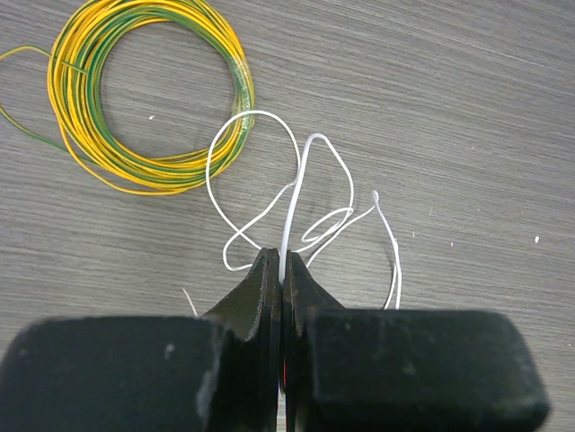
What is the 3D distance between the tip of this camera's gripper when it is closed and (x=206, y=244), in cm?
10.0

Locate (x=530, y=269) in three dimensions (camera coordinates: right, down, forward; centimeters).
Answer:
(20.0, 4.2, 28.8)

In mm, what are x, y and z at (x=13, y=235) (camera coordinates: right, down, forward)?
(-167, 11, 212)

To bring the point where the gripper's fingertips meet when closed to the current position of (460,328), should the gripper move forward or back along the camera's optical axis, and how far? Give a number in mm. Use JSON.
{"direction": "back", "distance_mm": 115}

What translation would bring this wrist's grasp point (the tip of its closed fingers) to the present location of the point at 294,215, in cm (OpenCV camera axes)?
(0.7, -2.0, 9.8)

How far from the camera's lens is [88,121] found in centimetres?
21.0

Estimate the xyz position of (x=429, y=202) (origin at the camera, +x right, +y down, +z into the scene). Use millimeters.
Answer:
(107, -12, 268)

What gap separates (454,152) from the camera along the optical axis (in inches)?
10.73

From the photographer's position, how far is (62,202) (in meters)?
0.217

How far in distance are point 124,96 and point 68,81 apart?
0.031 m

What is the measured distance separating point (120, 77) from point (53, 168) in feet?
0.232

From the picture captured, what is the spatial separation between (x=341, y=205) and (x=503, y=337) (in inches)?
8.76

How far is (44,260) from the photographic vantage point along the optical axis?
0.215 meters

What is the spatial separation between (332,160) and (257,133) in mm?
57

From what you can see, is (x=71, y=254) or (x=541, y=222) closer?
(x=71, y=254)

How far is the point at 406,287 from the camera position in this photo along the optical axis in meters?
0.265

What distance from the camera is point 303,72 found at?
9.75 inches

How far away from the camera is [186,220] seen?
232 mm

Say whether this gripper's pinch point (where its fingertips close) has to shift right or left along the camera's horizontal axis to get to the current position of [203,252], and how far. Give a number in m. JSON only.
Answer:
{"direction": "left", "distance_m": 0.053}

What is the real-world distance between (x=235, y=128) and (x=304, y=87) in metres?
0.060

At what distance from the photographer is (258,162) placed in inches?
9.52

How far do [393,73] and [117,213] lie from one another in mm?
219

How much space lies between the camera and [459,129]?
27.3 centimetres

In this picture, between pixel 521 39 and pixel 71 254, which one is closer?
pixel 71 254

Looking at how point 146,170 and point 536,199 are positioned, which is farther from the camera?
point 536,199
